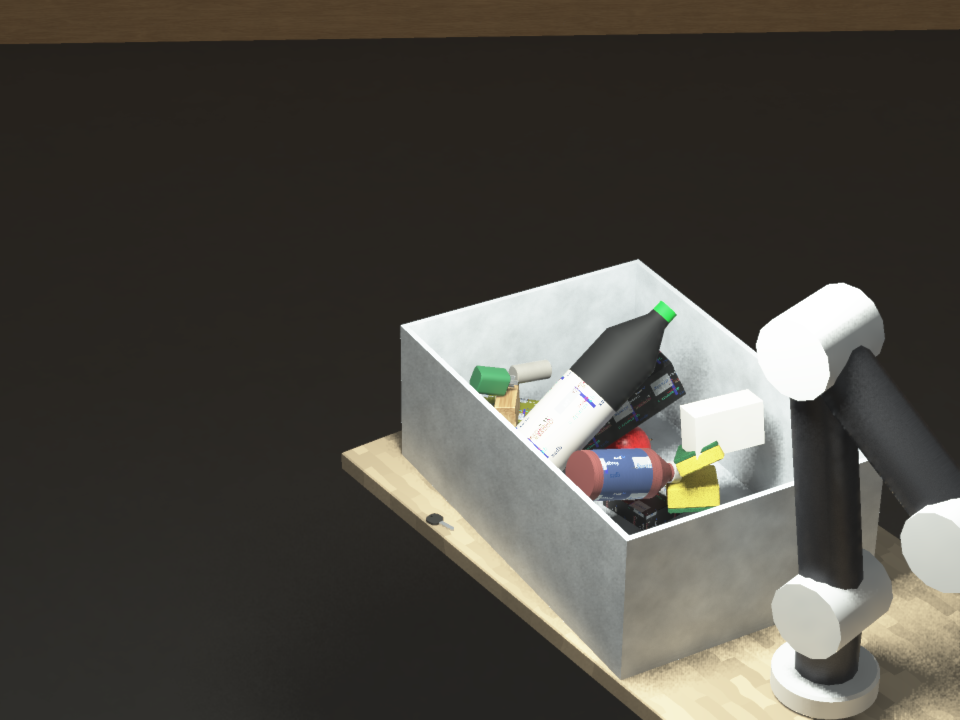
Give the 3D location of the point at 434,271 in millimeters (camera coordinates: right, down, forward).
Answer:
(-105, -205, 5723)

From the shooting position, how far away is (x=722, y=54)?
676.6 centimetres

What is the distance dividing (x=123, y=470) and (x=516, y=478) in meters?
1.874

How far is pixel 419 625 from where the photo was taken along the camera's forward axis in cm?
458.2

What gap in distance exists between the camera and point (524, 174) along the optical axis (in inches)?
241.95

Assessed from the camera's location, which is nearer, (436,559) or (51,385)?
(436,559)

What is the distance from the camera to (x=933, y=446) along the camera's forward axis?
289.5cm

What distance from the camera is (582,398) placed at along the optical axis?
3368mm

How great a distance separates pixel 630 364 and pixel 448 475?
1.058ft

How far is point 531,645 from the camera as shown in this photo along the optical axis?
4533 millimetres

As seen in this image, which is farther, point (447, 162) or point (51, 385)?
point (447, 162)

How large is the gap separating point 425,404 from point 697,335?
0.408m

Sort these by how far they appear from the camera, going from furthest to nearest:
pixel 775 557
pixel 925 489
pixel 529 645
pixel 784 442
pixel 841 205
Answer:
pixel 841 205 > pixel 529 645 > pixel 784 442 > pixel 775 557 > pixel 925 489

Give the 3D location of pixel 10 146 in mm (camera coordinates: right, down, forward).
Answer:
(-1187, -540, 6260)

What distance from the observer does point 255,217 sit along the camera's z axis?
5943 millimetres

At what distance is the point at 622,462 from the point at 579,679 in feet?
3.889

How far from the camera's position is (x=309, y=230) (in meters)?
5.889

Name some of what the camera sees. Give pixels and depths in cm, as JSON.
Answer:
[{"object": "bottle", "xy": [620, 473], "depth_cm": 334.0}, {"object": "cylinder", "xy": [531, 371], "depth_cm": 352.7}]
